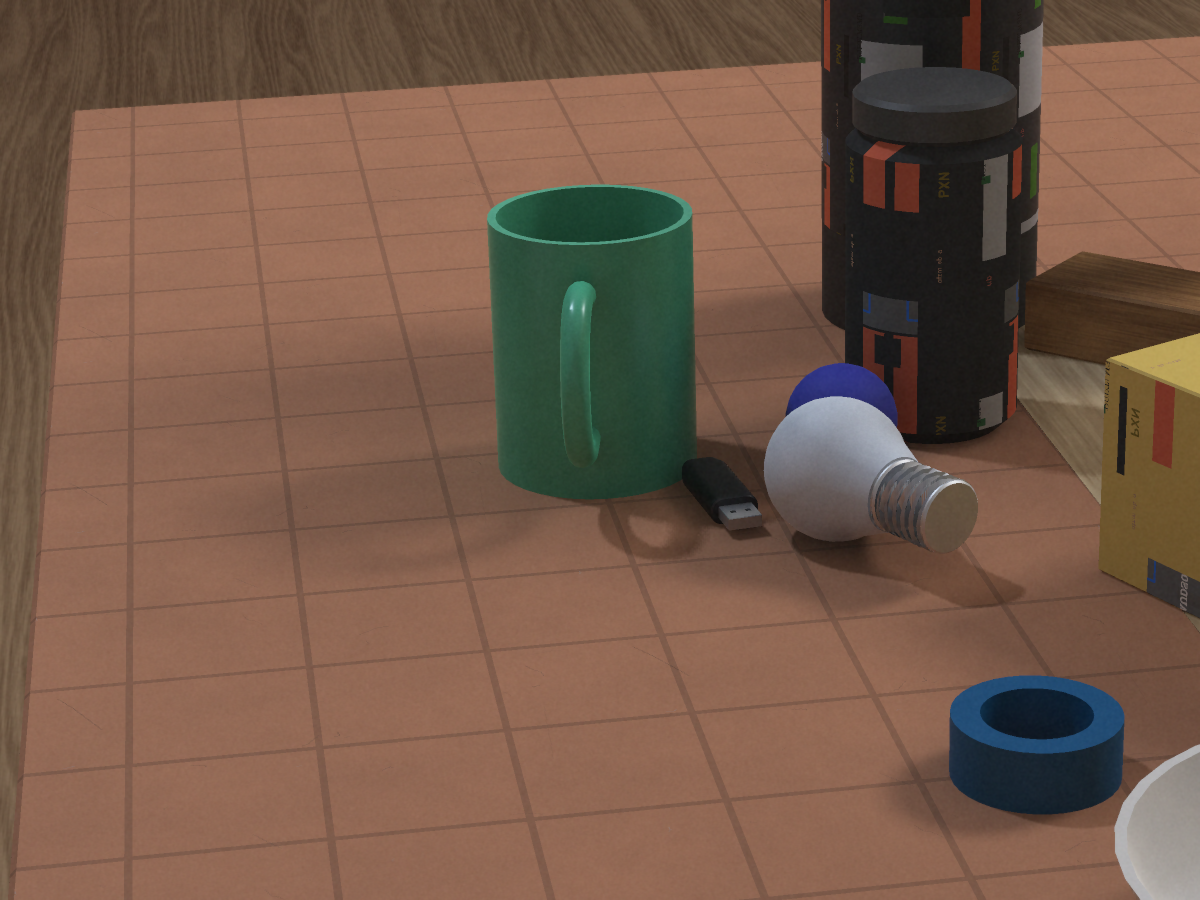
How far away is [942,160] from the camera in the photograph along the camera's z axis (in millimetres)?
1029

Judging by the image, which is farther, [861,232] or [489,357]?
[489,357]

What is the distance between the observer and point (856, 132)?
1057 millimetres

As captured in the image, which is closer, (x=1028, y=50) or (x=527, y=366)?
(x=527, y=366)

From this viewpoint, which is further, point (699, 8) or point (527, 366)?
point (699, 8)

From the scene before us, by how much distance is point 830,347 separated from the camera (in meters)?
1.18

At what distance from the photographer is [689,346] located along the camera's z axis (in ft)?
3.41

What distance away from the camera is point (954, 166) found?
1.03 meters

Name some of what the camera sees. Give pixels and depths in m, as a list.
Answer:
- plug [721, 493]: 1.010 m
- bulb [862, 479]: 0.959 m

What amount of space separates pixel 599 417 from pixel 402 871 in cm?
26.7

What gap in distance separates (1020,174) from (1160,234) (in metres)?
0.27

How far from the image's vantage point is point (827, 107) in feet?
3.85

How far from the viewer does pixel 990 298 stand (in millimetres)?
1053

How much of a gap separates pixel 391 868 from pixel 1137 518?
28.6cm

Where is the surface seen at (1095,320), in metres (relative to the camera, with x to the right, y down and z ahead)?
(0.193, -0.050, 1.140)

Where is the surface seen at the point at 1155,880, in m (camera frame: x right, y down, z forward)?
(0.138, 0.107, 0.728)

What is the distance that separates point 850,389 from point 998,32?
188mm

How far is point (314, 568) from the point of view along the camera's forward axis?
98.6 cm
